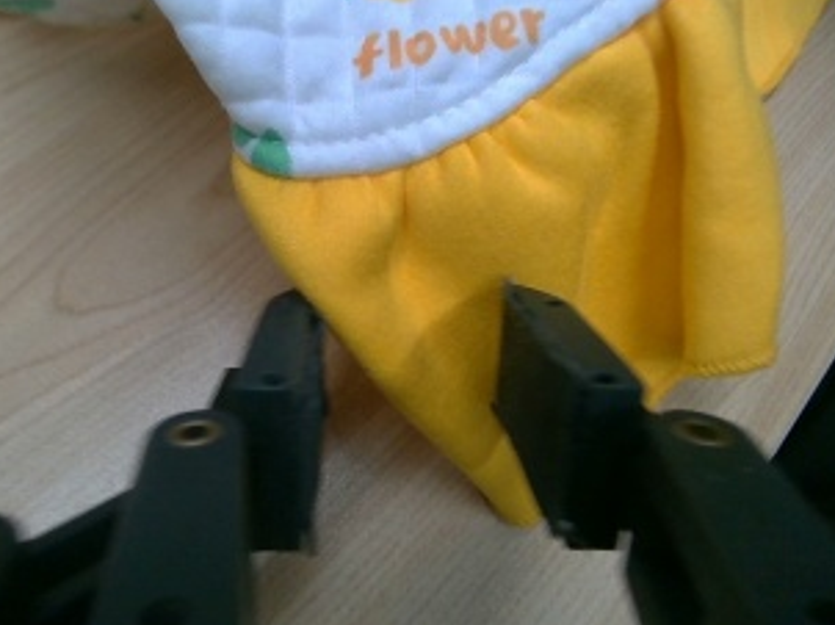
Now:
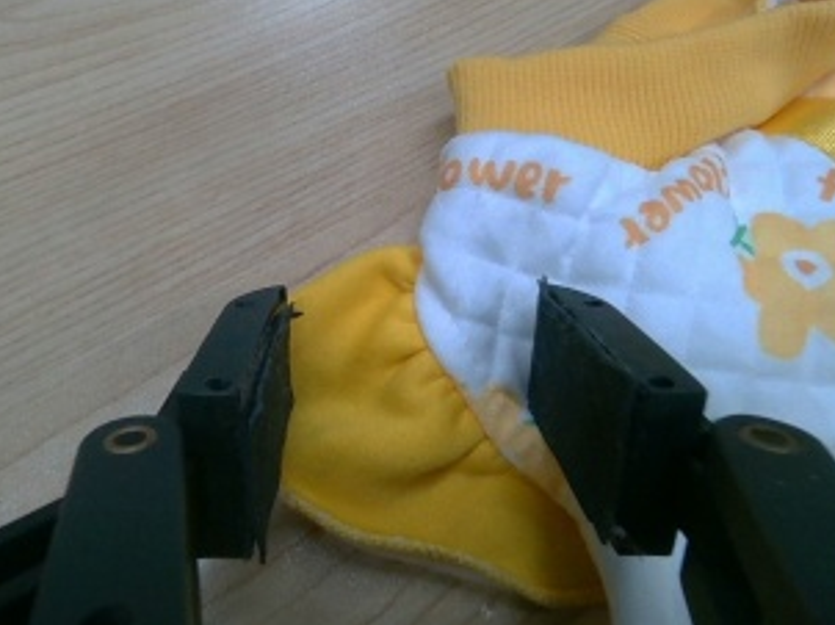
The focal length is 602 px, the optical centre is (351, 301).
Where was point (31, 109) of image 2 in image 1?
out of view
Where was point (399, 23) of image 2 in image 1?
out of view
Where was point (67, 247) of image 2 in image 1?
out of view
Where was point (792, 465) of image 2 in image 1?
on the gripper
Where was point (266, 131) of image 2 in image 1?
out of view
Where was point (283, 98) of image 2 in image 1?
out of view
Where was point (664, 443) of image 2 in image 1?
on the gripper
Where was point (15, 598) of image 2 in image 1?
on the gripper
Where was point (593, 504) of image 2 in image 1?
on the gripper
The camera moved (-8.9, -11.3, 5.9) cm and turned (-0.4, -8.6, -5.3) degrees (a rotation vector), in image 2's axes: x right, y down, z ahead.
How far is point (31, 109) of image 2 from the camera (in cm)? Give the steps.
Same point in image 1: out of view, so can't triangulate
Depth by eye: about 13.7 cm
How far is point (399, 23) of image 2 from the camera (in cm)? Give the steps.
Same point in image 1: out of view, so can't triangulate
Depth by eye: about 15.0 cm
